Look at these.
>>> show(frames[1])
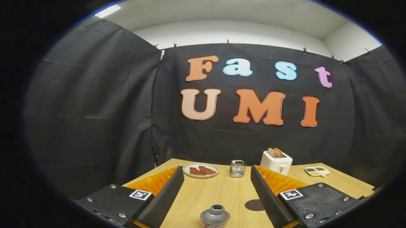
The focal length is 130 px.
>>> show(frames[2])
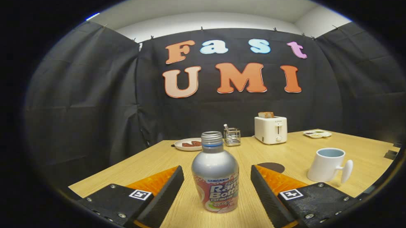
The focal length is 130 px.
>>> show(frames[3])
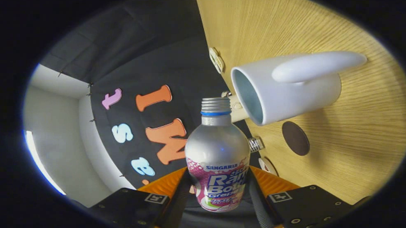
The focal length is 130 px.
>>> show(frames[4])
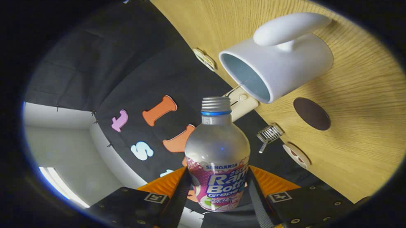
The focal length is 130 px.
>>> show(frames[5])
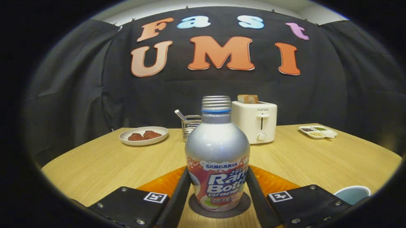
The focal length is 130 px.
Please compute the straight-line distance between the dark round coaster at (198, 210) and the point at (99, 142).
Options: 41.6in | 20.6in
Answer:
20.6in
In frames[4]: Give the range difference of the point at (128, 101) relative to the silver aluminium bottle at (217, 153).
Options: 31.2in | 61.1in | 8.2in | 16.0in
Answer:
31.2in
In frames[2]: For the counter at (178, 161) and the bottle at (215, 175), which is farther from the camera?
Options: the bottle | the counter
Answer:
the counter
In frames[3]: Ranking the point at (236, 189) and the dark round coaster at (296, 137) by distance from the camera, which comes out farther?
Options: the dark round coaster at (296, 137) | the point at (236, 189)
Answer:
the dark round coaster at (296, 137)
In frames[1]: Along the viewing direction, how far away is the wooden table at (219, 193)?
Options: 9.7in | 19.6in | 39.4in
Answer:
19.6in
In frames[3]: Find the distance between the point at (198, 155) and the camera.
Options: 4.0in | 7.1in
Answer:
4.0in
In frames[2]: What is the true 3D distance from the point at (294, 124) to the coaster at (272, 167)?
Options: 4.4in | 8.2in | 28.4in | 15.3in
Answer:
28.4in
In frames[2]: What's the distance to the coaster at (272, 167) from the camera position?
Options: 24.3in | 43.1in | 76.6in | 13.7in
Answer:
13.7in
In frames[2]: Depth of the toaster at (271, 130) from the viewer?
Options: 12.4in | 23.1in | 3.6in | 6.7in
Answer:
23.1in
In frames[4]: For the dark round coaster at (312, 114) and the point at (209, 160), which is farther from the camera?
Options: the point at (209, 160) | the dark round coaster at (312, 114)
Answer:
the dark round coaster at (312, 114)
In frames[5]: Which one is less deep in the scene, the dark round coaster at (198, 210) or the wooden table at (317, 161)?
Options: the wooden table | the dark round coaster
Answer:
the dark round coaster
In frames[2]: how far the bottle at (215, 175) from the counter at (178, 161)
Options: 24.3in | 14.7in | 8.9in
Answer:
14.7in
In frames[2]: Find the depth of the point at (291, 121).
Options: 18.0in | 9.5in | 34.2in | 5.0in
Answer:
34.2in
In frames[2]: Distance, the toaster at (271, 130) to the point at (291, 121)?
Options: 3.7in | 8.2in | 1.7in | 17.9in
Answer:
17.9in
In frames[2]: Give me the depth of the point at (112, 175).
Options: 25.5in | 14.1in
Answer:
14.1in
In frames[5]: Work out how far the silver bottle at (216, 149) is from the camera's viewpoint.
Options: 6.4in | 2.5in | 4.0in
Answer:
4.0in
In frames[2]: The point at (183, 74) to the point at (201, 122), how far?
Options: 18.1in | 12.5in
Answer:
18.1in
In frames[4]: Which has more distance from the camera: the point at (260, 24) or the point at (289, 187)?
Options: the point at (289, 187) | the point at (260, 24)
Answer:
the point at (260, 24)
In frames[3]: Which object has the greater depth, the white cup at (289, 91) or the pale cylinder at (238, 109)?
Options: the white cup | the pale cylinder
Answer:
the pale cylinder
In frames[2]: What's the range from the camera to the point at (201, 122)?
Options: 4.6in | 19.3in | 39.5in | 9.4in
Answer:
39.5in
